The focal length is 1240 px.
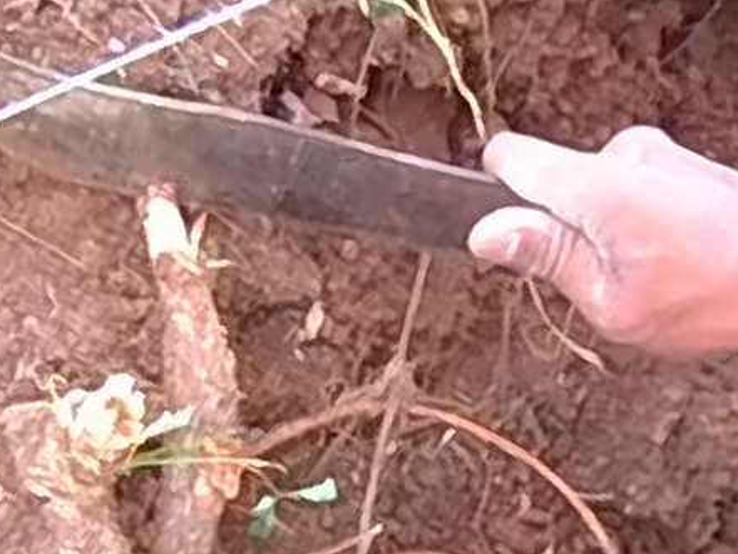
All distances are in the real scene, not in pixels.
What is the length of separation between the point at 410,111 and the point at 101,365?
0.18m

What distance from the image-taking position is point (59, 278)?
0.40m

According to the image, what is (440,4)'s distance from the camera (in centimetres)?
45.7

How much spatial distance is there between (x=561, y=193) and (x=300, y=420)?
12.8 cm

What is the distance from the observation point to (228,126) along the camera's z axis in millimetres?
399

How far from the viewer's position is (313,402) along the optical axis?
0.47m

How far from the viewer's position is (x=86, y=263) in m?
0.40

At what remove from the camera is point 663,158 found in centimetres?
43.0

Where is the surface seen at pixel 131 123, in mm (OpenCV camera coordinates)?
(-76, -49, 392)

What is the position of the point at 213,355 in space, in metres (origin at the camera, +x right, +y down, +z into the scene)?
(-0.050, 0.025, 0.398)

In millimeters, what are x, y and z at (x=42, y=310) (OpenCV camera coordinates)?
(-102, 11, 382)

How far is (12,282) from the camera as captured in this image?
385 millimetres

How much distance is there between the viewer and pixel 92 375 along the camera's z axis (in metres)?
0.38

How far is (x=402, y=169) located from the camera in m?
0.42

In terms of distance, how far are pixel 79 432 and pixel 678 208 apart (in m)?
0.21

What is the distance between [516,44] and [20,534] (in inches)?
10.22

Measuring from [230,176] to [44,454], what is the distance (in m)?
0.12

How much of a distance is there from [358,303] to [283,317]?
0.04 m
